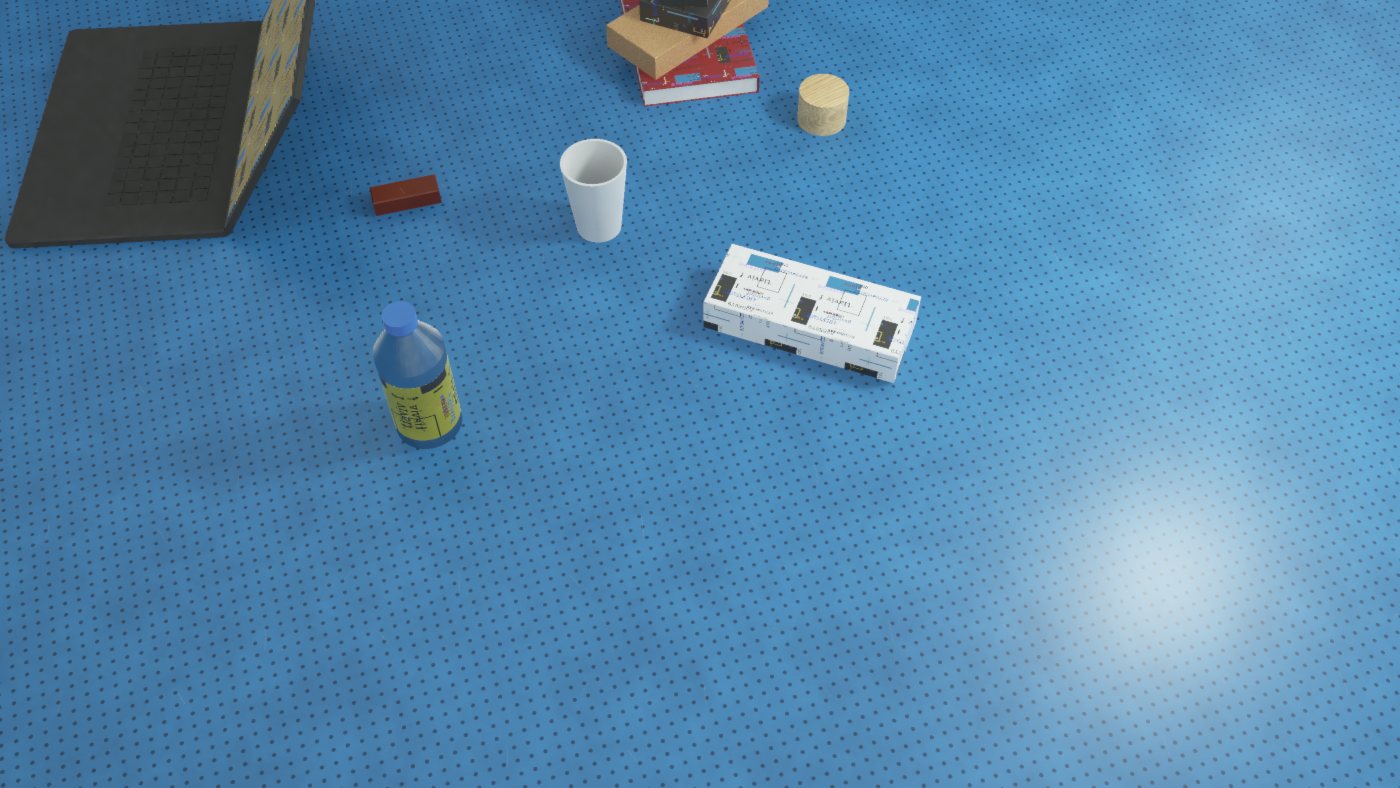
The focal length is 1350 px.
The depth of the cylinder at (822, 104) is 1.5 m.
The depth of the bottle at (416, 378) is 1.2 m.
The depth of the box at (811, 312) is 1.4 m.
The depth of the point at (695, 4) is 1.6 m.
